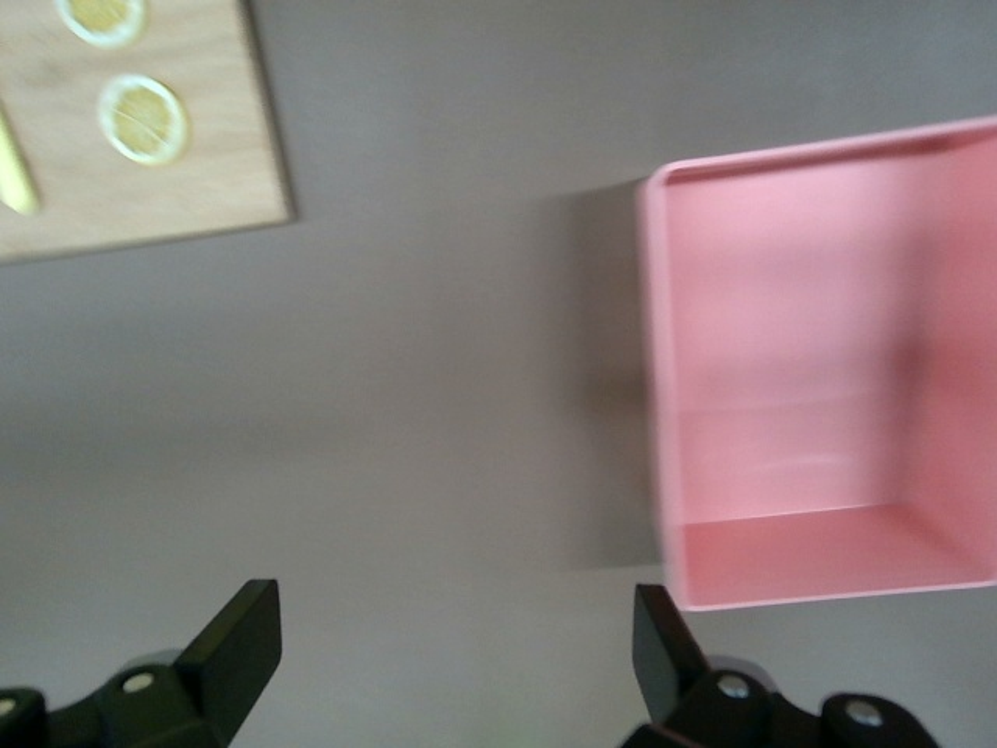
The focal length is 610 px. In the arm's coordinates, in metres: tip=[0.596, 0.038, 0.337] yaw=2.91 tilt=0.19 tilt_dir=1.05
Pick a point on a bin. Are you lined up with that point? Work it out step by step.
Bin: at (810, 359)
Spot straight below the gripper: (506, 325)
Error right in the image ≈ 0.246 m
Error up in the image ≈ -0.028 m
Image right, in the arm's axes = (cos(yaw), sin(yaw)) = (cos(2.91), sin(2.91)) = (-0.973, 0.230)
Image up, in the arm's axes = (-sin(yaw), cos(yaw)) = (-0.230, -0.973)
Move = error right × image right + error up × image up = 0.246 × (-0.973, 0.230) + (-0.028) × (-0.230, -0.973) = (-0.233, 0.084) m
Goal = tip + move = (0.596, 0.038) + (-0.233, 0.084) = (0.363, 0.122) m
Length of the move = √((-0.233)² + 0.084²) = 0.248 m
Lined up (within 0.02 m)? 0.248 ≥ 0.02, so no
